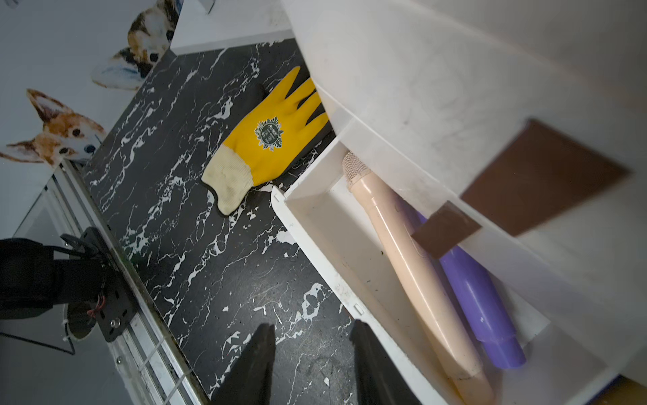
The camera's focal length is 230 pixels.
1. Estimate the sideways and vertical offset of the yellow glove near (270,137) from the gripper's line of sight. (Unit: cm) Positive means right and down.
-7, -3
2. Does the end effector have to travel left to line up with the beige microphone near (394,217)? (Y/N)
N
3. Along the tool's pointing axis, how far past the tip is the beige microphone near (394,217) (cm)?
13
